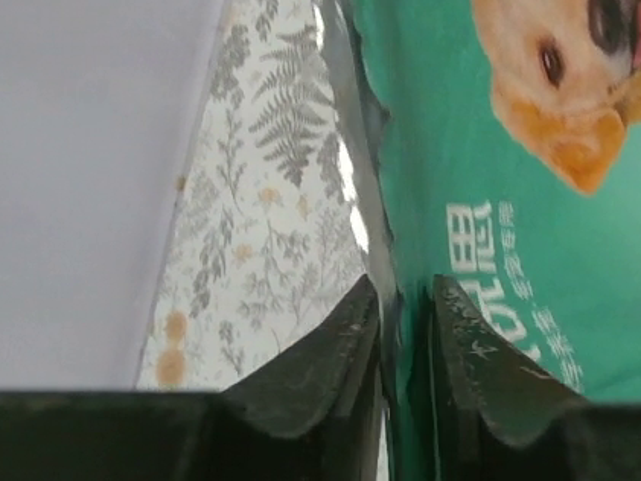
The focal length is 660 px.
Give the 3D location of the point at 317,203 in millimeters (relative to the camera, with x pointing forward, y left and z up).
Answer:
(587, 1, 34)

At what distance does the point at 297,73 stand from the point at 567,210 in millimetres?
461

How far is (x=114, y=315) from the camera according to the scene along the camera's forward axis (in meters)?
0.680

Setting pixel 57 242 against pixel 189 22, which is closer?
pixel 57 242

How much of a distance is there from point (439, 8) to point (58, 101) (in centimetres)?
49.0

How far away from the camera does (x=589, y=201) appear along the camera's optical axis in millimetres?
204

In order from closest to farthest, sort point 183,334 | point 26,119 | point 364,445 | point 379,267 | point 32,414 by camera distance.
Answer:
1. point 32,414
2. point 364,445
3. point 379,267
4. point 26,119
5. point 183,334

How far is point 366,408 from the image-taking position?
9.7 cm

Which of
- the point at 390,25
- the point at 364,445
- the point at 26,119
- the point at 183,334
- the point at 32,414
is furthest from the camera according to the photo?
the point at 183,334

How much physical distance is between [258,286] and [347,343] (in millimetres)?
516

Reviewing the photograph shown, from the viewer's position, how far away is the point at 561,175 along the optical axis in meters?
0.200

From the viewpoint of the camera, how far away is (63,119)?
0.601 m

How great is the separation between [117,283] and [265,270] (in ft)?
0.527

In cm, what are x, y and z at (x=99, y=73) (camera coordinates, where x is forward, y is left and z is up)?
(62.1, 19.7, 15.2)

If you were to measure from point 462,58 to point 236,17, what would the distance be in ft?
1.780

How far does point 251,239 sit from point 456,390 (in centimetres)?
54.9

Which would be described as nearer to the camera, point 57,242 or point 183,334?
point 57,242

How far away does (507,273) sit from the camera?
176 millimetres

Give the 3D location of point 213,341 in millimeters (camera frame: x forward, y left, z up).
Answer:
(636, 96, -93)

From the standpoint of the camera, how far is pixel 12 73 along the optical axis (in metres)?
0.560

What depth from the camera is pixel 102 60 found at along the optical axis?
62.0cm

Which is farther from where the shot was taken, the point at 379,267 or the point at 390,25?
the point at 390,25

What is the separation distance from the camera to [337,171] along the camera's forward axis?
580 millimetres
